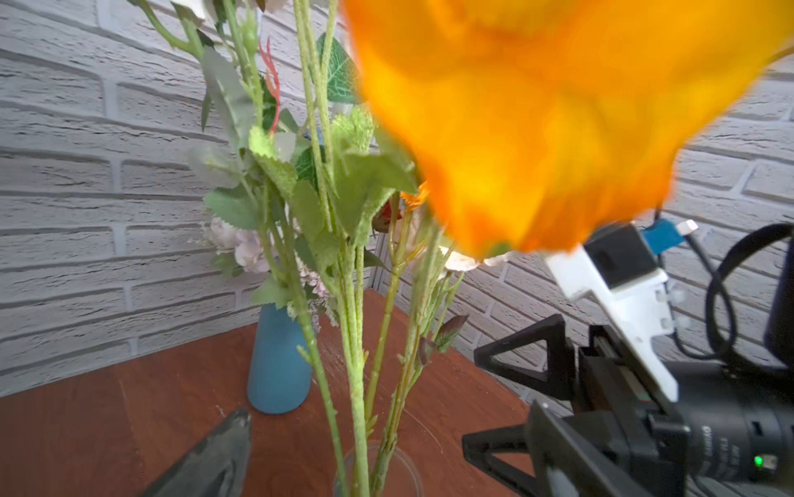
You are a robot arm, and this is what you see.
The side of the gripper that the blue vase at column 279, row 373 is on is the left.
For the fingertips to be even with the blue vase at column 279, row 373, the arm must advance 23.8 cm.
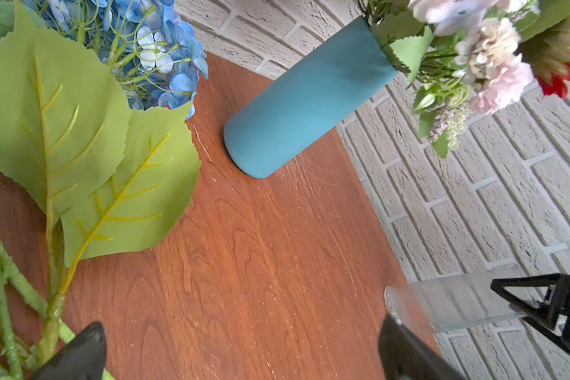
The side of the gripper that the blue hydrangea at column 107, row 1 is on is the left.
For the fingertips to be even with the blue vase at column 346, row 70, the arm must advance 24.1 cm.
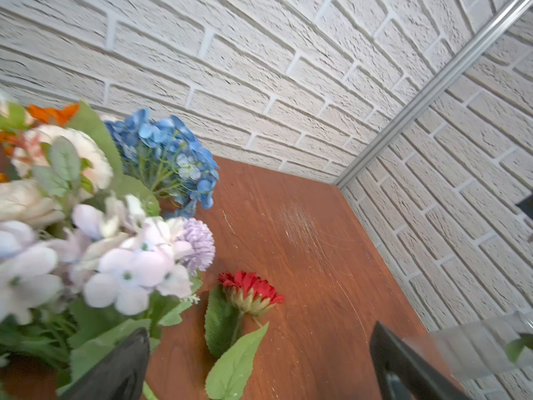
The side of the gripper that the red bloom at column 250, row 292 is on is the left.
For the fingertips to be even with the red bloom at column 250, row 292, the arm must advance 15.2 cm.
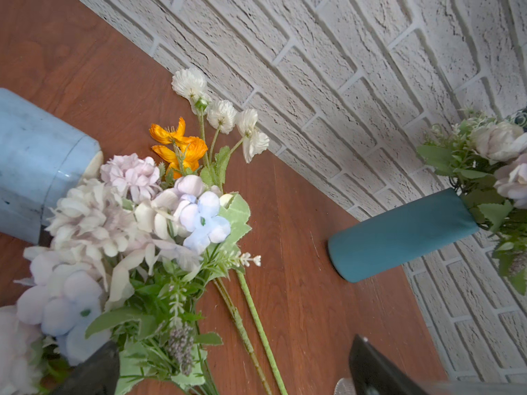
The side of the gripper that the orange flower at column 164, row 136 is on is the left.
For the fingertips to be even with the orange flower at column 164, row 136, the arm must advance 23.8 cm.
